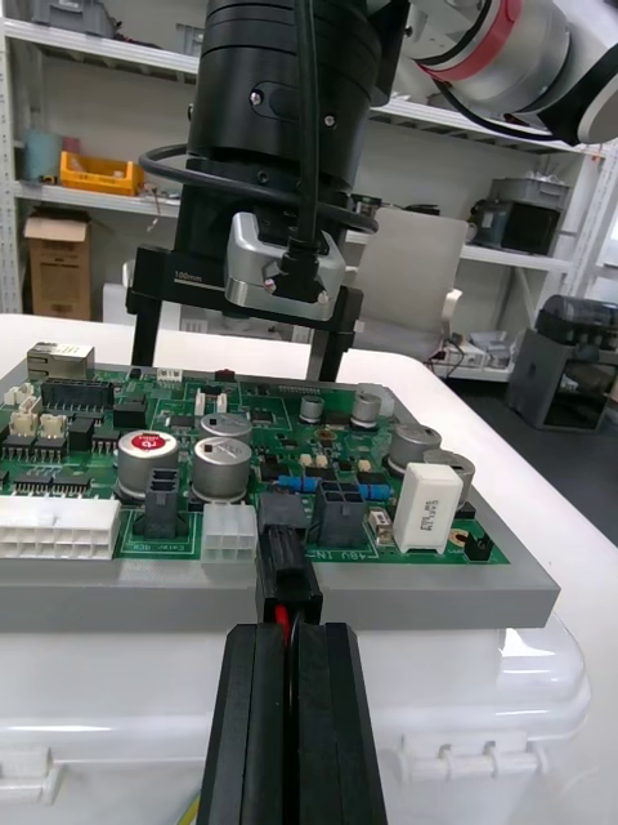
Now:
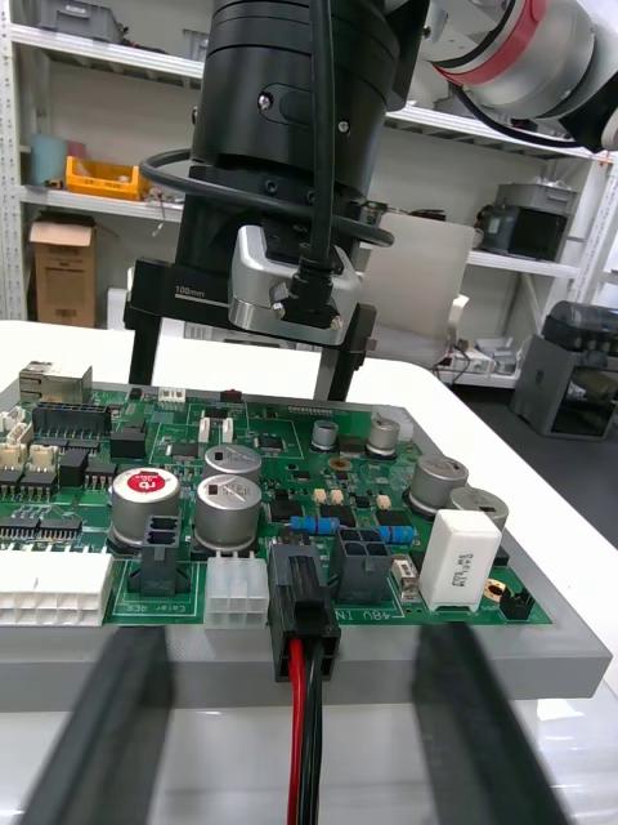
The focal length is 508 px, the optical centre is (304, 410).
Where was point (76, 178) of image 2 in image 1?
[71, 173]
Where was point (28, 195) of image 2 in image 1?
[23, 190]
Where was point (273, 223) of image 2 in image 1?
[265, 210]
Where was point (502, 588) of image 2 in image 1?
[467, 535]
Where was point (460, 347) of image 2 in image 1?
[454, 341]
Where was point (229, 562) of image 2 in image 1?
[223, 507]
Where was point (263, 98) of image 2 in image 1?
[254, 95]
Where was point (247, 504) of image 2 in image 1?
[239, 460]
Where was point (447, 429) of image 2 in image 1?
[437, 417]
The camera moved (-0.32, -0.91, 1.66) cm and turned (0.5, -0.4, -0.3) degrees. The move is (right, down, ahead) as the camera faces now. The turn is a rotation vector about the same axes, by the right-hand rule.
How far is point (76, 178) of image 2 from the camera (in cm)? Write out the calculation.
Match in image 1: (71, 173)
Lens distortion: small
Corrected for the turn = (71, 173) rotated by (-0.5, 0.4, 0.3) degrees = (77, 178)
Shift in x = 77 - 76 = 1 px, too small to triangulate
Estimated depth: about 216.5 cm
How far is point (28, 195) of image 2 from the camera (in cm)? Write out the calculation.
Match in image 1: (23, 190)
Lens distortion: small
Corrected for the turn = (23, 190) rotated by (-0.5, 0.4, 0.3) degrees = (30, 195)
Shift in x = 30 - 28 = 2 px, too small to triangulate
Estimated depth: about 213.4 cm
